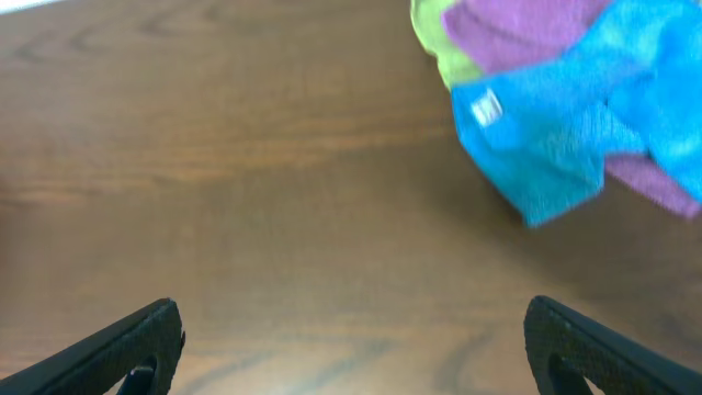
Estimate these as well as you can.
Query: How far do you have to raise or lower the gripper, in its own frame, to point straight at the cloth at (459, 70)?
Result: up by 1.5 inches
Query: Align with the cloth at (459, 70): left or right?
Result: right
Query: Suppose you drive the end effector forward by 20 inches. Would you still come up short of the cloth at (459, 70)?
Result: no
